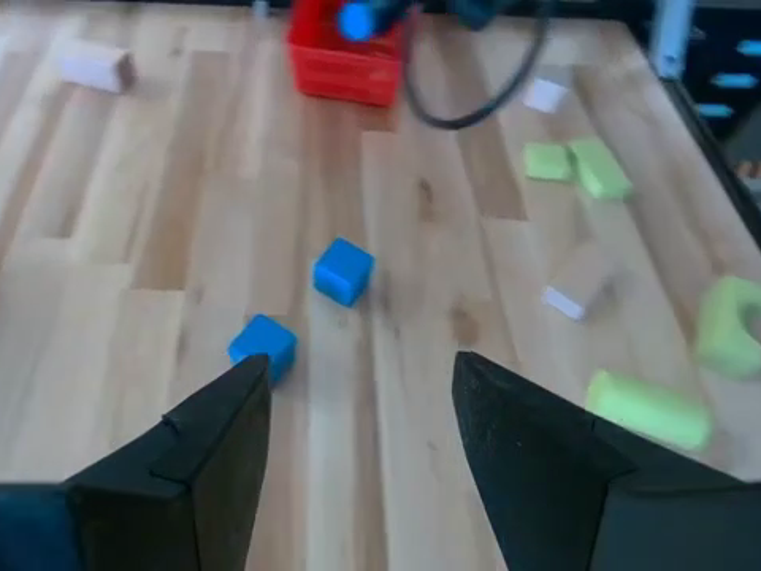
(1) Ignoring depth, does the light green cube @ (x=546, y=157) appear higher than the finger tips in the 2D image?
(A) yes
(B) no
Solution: A
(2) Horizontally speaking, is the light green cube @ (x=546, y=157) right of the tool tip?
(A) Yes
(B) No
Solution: A
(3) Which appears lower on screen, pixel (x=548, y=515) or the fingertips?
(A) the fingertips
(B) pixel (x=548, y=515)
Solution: B
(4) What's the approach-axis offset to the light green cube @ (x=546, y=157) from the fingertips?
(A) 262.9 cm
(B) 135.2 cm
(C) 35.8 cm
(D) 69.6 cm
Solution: C
